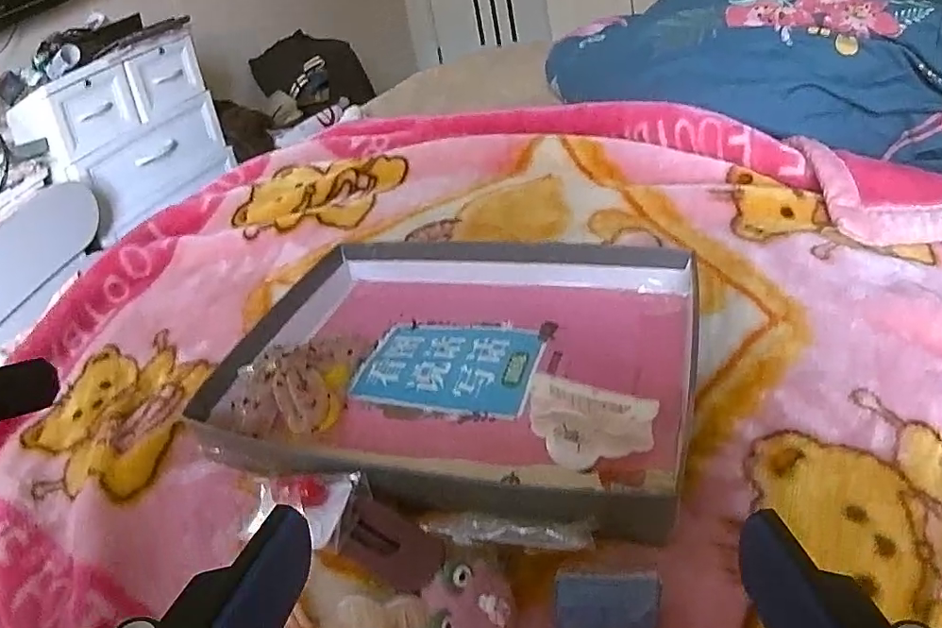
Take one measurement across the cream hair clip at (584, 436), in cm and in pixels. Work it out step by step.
Real size ~ 4.6 cm
Edge pixels: (576, 470), (598, 388)
Size in the image = sqrt((598 - 576)**2 + (470 - 388)**2) = 85 px
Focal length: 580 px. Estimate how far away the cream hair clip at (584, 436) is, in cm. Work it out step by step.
Distance from the camera = focal length * real size / size in the image = 580 * 4.6 / 85 = 31.4 cm
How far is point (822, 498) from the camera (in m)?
0.27
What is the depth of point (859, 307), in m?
0.38
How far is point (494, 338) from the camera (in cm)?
40.6
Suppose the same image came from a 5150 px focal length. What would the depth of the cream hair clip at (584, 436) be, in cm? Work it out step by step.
Distance from the camera = focal length * real size / size in the image = 5150 * 4.6 / 85 = 278.7 cm
